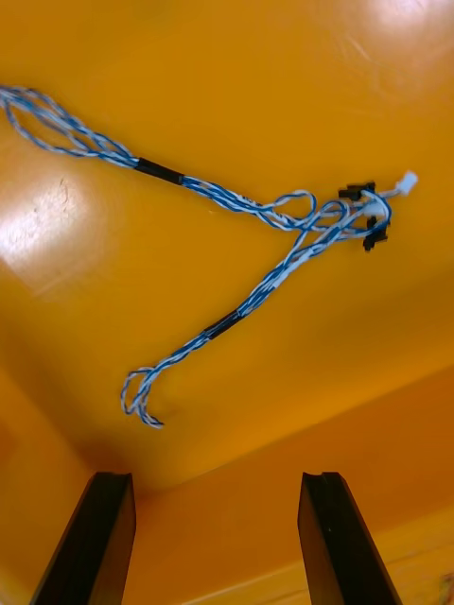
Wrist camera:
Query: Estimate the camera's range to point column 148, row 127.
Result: The camera is 15.1 centimeters from point column 148, row 127.
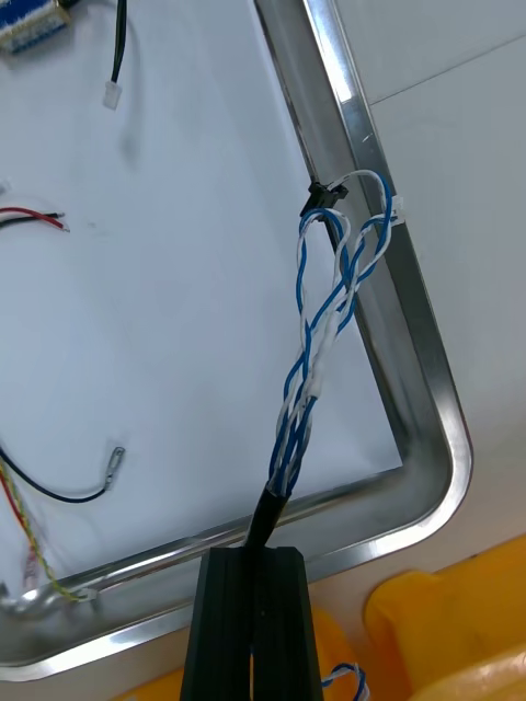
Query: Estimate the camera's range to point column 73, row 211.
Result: The camera is 18.9 centimeters from point column 73, row 211.
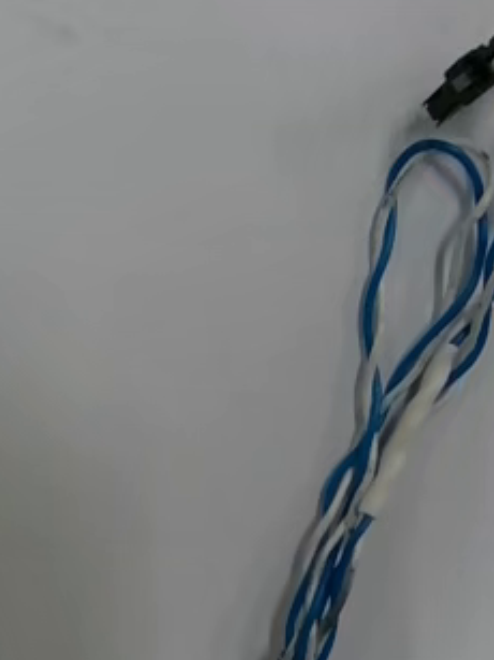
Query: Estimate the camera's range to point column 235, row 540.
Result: The camera is 10.6 centimeters from point column 235, row 540.
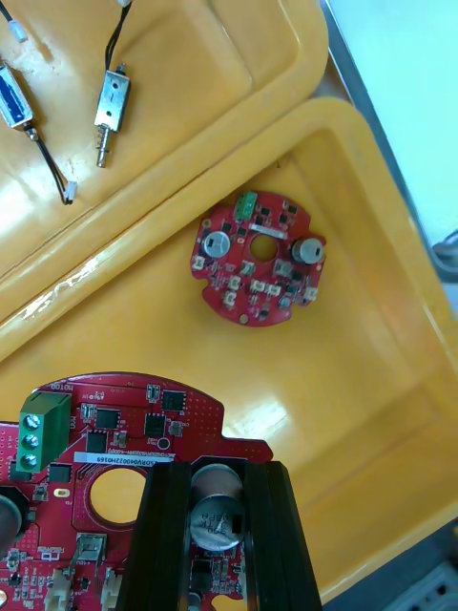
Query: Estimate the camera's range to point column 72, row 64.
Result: The camera is 21.5 centimeters from point column 72, row 64.
